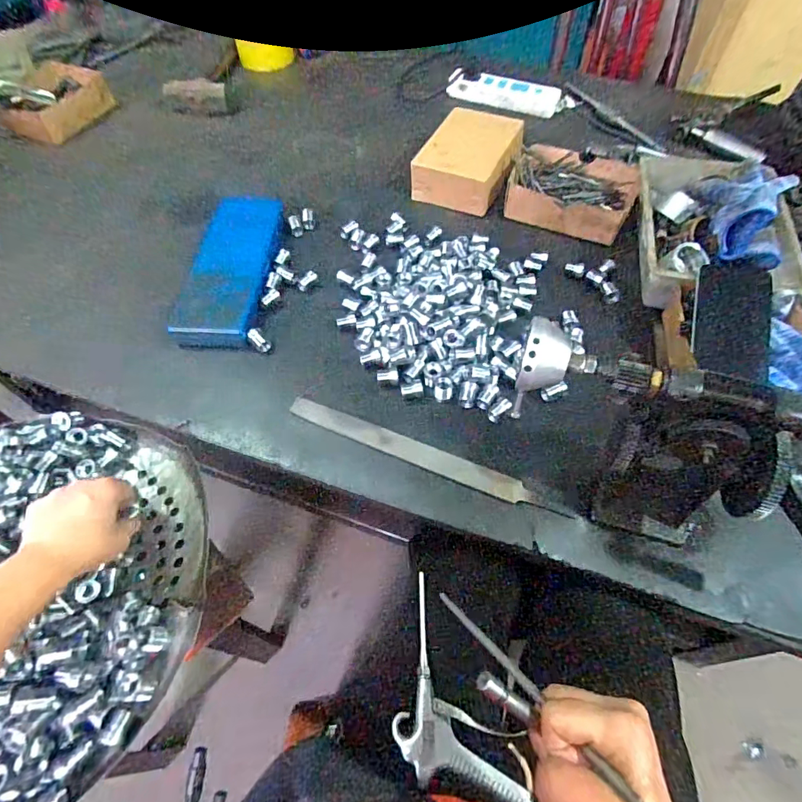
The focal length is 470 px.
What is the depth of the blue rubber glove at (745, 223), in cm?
57.3
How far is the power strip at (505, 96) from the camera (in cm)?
85.1
